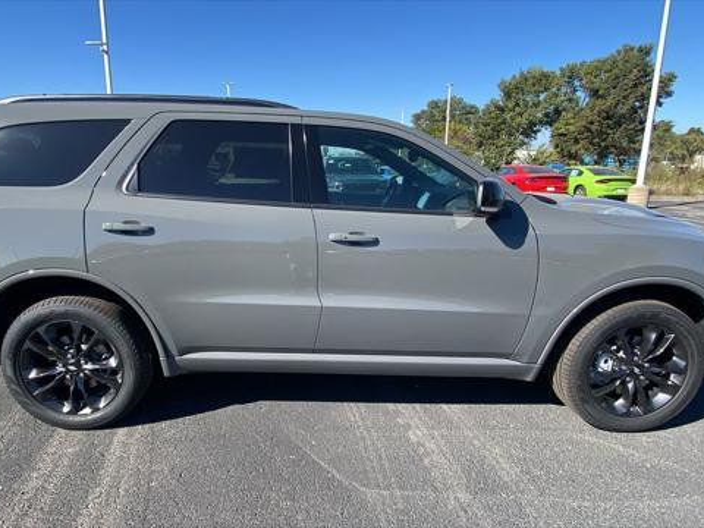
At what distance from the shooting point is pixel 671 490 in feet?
7.97

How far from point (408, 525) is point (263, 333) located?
1202 millimetres

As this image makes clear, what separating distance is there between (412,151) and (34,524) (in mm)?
2670

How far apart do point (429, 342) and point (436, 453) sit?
24.4 inches

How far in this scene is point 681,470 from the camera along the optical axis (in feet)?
8.52

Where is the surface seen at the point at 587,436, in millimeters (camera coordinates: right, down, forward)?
(1405, 1038, 2856)

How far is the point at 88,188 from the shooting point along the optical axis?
238cm

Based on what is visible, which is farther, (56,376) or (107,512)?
(56,376)

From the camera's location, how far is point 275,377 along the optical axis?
11.0 feet

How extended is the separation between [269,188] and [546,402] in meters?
2.36

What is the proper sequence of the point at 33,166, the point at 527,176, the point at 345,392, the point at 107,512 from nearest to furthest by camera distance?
the point at 107,512 < the point at 33,166 < the point at 345,392 < the point at 527,176

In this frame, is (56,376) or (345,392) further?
(345,392)

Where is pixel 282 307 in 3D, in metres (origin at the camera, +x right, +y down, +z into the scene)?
(-0.40, 0.24, 2.52)

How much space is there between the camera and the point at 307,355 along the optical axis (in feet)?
8.70

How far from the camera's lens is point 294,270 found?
2481mm

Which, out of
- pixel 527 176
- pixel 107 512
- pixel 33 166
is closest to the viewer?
pixel 107 512

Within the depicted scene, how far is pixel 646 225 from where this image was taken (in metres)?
2.79

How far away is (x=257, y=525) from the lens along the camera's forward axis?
2.00 metres

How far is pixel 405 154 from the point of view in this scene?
2721mm

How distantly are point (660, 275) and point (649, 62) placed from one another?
4317cm

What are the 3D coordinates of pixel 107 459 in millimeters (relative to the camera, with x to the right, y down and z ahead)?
(-1334, 1068, 2348)

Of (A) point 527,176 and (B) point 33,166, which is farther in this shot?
(A) point 527,176

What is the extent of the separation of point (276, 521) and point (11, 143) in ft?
8.22
